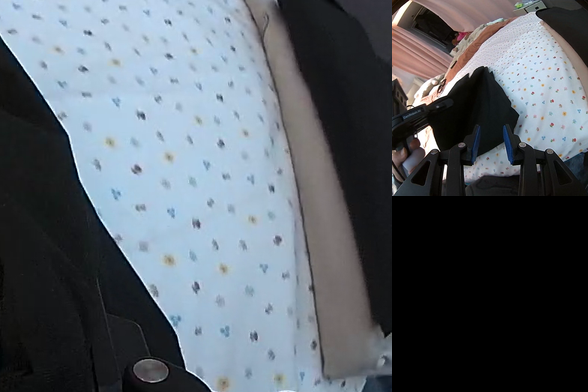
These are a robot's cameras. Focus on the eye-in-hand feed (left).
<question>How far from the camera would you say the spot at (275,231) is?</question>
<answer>~349 millimeters</answer>
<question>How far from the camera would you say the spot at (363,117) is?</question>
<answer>~367 millimeters</answer>
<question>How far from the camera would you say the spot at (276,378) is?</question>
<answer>~294 millimeters</answer>
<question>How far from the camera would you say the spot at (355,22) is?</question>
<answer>~452 millimeters</answer>
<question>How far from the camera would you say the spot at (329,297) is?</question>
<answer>~342 millimeters</answer>
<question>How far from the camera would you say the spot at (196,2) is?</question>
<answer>~438 millimeters</answer>
